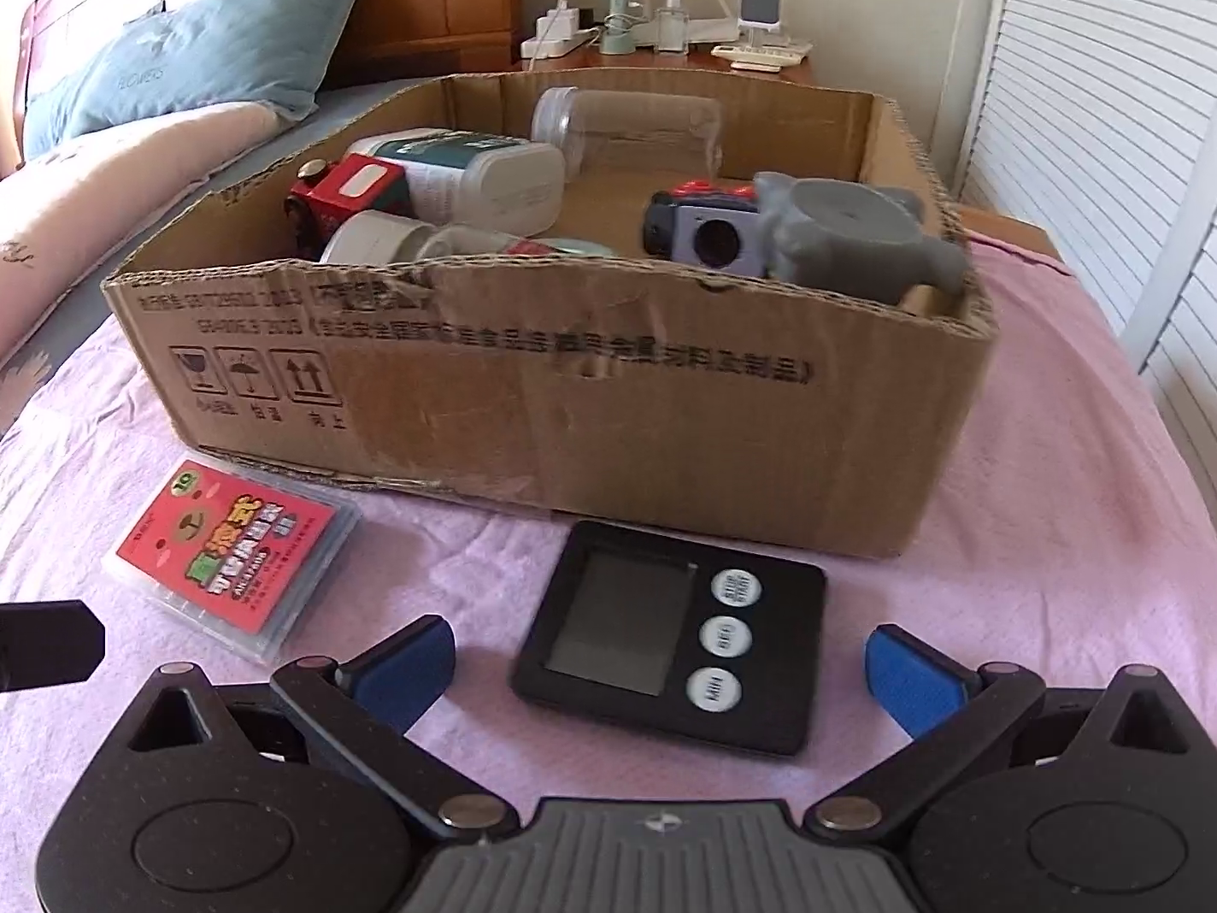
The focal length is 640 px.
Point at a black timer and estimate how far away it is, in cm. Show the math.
Position in the image: (652, 632)
Opposite edges: (539, 609), (816, 665)
Apparent size = sqrt((816 - 539)**2 + (665 - 609)**2) = 283 px
Actual size ~ 6.8 cm
Distance from the camera = focal length * actual size / apparent size = 640 * 6.8 / 283 = 15.4 cm
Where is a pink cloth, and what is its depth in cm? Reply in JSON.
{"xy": [1066, 550], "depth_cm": 17.3}
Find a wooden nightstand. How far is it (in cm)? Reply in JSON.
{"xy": [586, 56], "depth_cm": 85.3}
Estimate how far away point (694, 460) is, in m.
0.146
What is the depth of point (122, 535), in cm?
15.3
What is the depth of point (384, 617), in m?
0.155
